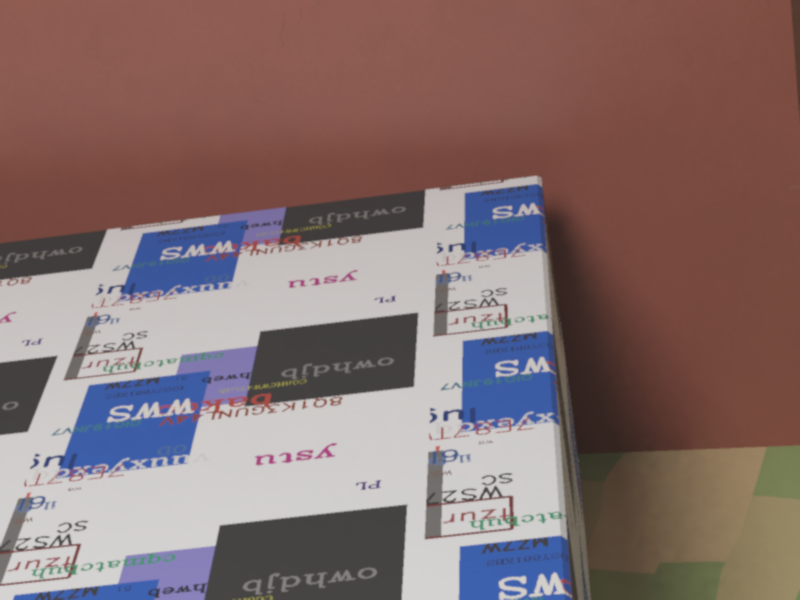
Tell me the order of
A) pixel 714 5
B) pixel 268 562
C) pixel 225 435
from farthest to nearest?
pixel 714 5 > pixel 225 435 > pixel 268 562

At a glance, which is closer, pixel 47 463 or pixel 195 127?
pixel 47 463

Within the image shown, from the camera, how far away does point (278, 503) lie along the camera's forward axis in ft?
0.98

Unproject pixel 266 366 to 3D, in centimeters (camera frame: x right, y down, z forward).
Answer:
(-2.1, 1.1, 33.9)

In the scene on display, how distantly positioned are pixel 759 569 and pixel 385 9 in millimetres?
124

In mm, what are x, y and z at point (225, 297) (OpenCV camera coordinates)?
(-30, 0, 366)

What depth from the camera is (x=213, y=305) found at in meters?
0.36

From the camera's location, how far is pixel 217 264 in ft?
1.24

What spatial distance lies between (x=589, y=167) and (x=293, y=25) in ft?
0.20

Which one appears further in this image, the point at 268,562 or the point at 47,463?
the point at 47,463

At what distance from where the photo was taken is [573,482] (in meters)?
0.36

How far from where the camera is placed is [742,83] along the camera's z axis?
0.39m

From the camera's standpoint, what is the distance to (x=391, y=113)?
0.41 m

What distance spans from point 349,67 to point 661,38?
5.9 cm

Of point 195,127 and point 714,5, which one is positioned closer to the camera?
point 714,5

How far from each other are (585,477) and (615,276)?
0.137 ft

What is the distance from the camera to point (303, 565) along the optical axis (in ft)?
0.93

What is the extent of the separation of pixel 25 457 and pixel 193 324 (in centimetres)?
4.6

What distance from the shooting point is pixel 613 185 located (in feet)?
1.32

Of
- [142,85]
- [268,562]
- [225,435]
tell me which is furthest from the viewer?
[142,85]

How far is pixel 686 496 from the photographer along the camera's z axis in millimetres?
411

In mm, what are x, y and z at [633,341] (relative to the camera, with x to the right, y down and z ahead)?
(46, 8, 418)

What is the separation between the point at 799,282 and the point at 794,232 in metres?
0.01
